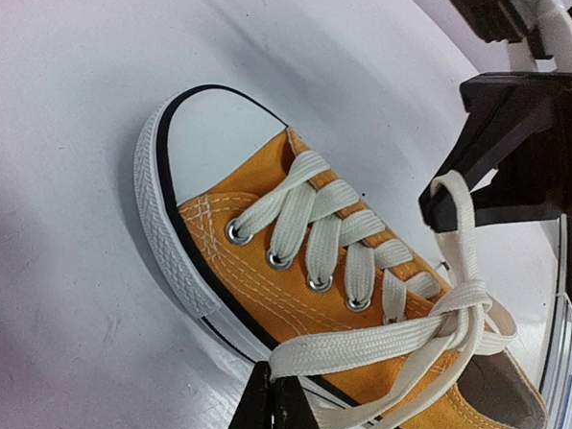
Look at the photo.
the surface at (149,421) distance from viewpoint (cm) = 11
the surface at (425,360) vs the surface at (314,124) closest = surface at (425,360)
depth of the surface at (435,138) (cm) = 28
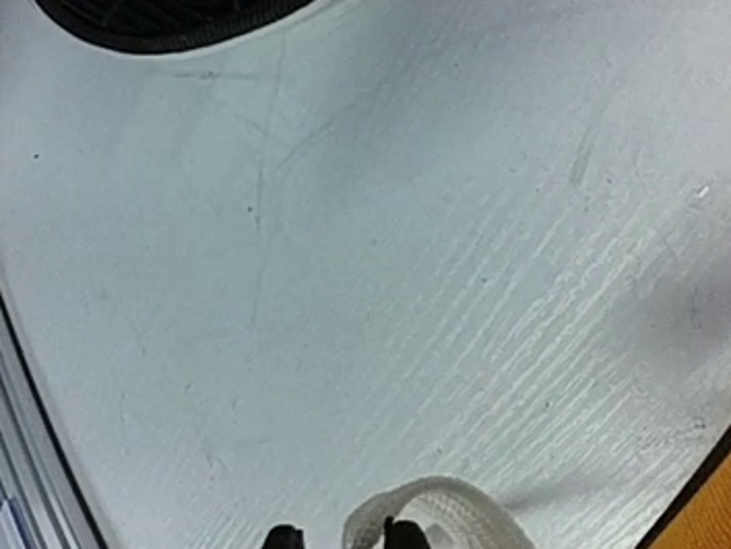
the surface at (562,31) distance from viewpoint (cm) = 15
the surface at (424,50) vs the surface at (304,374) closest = surface at (424,50)
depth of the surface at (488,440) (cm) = 17
